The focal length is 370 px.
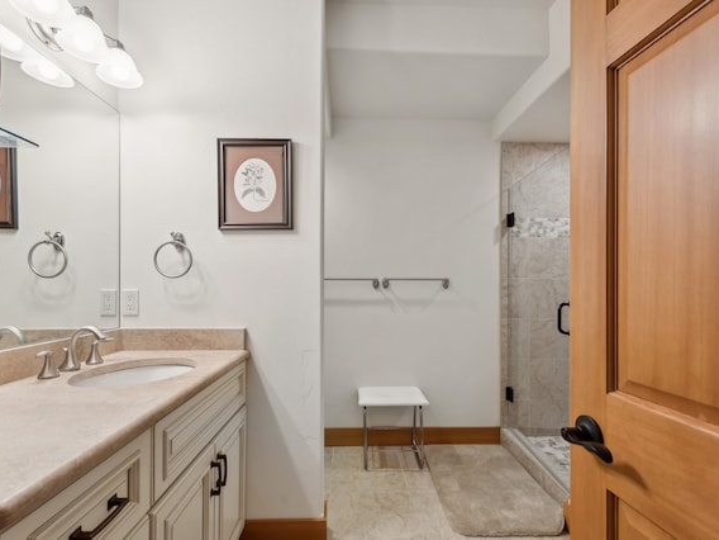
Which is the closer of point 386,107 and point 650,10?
point 650,10

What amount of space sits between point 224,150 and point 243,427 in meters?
1.27

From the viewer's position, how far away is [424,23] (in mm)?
2002

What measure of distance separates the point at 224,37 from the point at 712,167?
1.87 m

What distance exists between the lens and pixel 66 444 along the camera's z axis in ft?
2.28

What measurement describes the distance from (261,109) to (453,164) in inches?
62.8

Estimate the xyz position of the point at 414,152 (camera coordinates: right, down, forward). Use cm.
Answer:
(42, -88, 279)

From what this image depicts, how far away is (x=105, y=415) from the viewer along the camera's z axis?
0.85 m

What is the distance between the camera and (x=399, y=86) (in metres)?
2.33

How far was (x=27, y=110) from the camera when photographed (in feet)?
4.15

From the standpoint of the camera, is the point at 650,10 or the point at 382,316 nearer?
the point at 650,10

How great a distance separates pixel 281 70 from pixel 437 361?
215 cm

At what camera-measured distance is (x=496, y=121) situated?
107 inches

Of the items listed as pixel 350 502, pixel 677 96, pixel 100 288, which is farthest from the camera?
pixel 350 502

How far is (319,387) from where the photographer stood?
171 cm

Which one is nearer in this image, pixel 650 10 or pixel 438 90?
pixel 650 10

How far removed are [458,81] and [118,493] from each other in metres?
2.47

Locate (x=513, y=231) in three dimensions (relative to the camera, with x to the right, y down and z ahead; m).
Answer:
(1.15, -0.29, 2.77)

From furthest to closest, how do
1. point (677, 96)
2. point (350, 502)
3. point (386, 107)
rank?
1. point (386, 107)
2. point (350, 502)
3. point (677, 96)

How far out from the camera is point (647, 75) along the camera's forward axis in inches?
26.5

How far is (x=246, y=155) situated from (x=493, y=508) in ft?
7.21

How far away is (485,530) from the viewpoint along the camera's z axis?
5.96ft

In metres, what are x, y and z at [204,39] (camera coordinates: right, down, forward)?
(-0.72, -1.06, 1.71)
